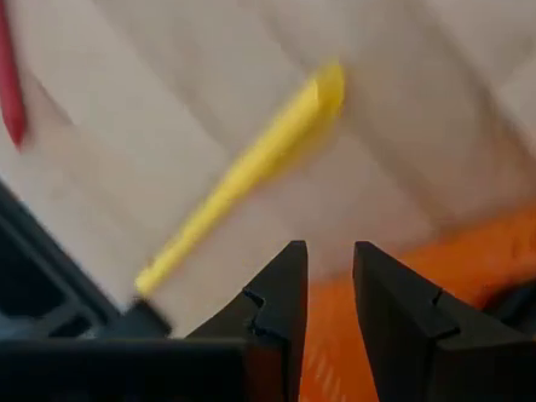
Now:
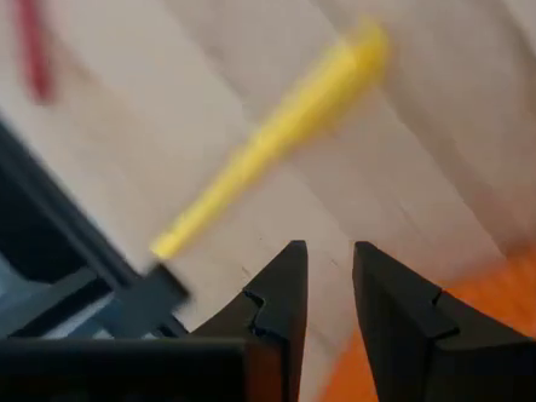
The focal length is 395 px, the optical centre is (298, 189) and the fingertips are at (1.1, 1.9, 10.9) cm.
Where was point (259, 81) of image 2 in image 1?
[229, 121]
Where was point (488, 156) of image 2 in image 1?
[439, 168]
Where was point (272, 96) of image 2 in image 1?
[244, 134]
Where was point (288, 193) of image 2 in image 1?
[260, 224]
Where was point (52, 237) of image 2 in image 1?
[32, 277]
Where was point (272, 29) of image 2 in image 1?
[239, 69]
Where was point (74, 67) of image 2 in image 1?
[51, 108]
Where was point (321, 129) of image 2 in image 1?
[288, 162]
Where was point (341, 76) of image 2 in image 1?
[305, 113]
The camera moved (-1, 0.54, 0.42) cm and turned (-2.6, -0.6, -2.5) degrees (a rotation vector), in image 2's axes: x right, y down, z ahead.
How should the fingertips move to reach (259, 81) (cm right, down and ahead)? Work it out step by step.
Same point in image 1: (229, 121)
Lens distortion: small
With the camera's turn undone = (229, 121) rotated by (2.6, 0.6, 2.5) degrees = (236, 100)
Parallax in x = 236 − 259 = -23 px
Pixels from centre = 236 − 298 = -62 px
Depth = (focal length × move right − pixels from centre × move ahead) ÷ parallax = (395 × (-1) − (-62) × 0.42) ÷ (-23) = (-395 − (-26.04)) ÷ (-23) = -368.96 ÷ (-23) = 16.0 cm
Right of the camera = (x − centre x) × depth ÷ focal length = (259 − 298) × 16.0 ÷ 395 = -1.6 cm
Down from the camera = (y − centre y) × depth ÷ focal length = (81 − 189) × 16.0 ÷ 395 = -4.4 cm
From the fingertips = (right, down, depth) − fingertips = (-1.6, -4.4, 16.0) − (1.1, 1.9, 10.9) = (-2.7, -6.3, 5.1) cm
Is that point where the fingertips would close? no
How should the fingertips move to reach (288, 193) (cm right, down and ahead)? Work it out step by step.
Same point in image 1: (260, 224)
Lens distortion: small
With the camera's turn undone = (260, 224) rotated by (2.6, 0.6, 2.5) degrees = (263, 204)
Parallax in x = 263 − 288 = -25 px
Pixels from centre = 263 − 298 = -35 px
Depth = (focal length × move right − pixels from centre × move ahead) ÷ parallax = (395 × (-1) − (-35) × 0.42) ÷ (-25) = (-395 − (-14.7)) ÷ (-25) = -380.3 ÷ (-25) = 15.2 cm
Right of the camera = (x − centre x) × depth ÷ focal length = (288 − 298) × 15.2 ÷ 395 = -0.4 cm
Down from the camera = (y − centre y) × depth ÷ focal length = (193 − 189) × 15.2 ÷ 395 = 0.2 cm
From the fingertips = (right, down, depth) − fingertips = (-0.4, 0.2, 15.2) − (1.1, 1.9, 10.9) = (-1.5, -1.7, 4.3) cm
Is that point where the fingertips would close? no
